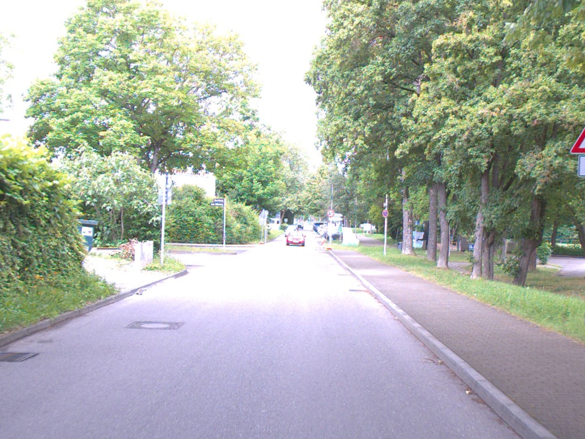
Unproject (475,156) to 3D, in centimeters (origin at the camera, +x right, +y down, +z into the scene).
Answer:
(463, -153, 1814)

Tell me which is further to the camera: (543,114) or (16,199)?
(543,114)

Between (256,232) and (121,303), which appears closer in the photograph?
(121,303)

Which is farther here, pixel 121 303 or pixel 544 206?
pixel 544 206

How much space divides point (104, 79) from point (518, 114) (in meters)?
24.5

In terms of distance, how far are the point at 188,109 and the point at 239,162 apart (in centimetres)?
641

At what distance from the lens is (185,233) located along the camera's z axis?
52.7 metres

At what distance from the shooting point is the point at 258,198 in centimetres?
7838

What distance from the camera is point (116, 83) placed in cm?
3651

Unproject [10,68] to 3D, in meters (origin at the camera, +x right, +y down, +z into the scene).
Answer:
(-14.19, -7.25, 37.22)

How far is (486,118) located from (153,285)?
368 inches

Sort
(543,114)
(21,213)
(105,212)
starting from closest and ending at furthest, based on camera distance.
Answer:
(21,213) → (543,114) → (105,212)

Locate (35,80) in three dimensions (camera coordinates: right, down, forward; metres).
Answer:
(-13.27, -6.82, 38.06)

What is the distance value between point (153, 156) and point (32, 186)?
3260 centimetres

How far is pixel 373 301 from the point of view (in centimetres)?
1596

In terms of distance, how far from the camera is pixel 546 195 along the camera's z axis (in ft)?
68.3

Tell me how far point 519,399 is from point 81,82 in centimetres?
3690

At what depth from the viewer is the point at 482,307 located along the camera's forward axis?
13648 millimetres

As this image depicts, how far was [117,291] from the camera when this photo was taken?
49.5ft

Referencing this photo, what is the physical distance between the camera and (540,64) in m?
18.8

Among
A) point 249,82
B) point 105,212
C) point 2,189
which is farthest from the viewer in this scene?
point 249,82

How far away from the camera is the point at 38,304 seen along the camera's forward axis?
439 inches

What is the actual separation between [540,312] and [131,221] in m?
17.7
